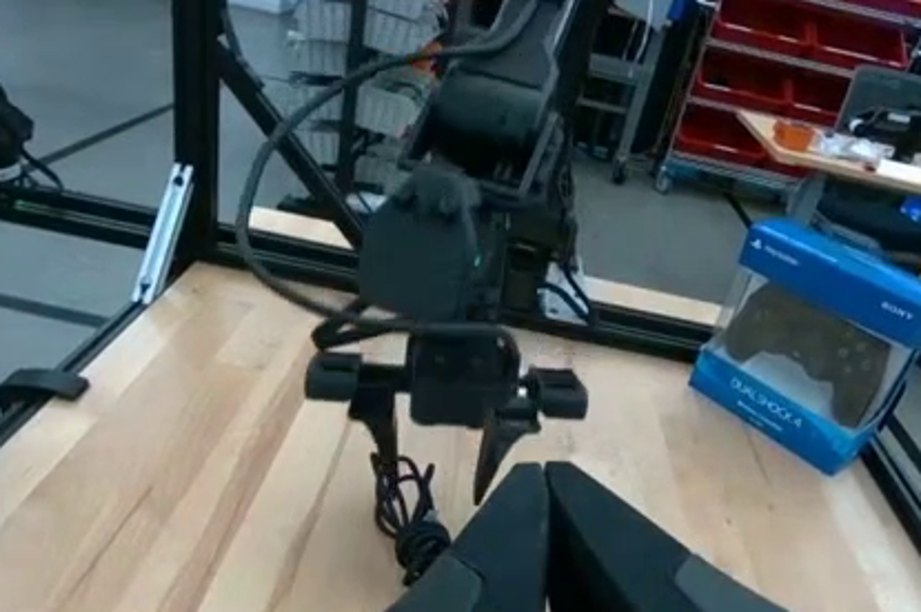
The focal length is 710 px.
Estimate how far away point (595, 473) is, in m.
0.61
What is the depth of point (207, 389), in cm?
60.4
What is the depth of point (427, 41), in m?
2.61
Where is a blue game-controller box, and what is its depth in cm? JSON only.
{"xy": [833, 315], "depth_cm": 63.5}
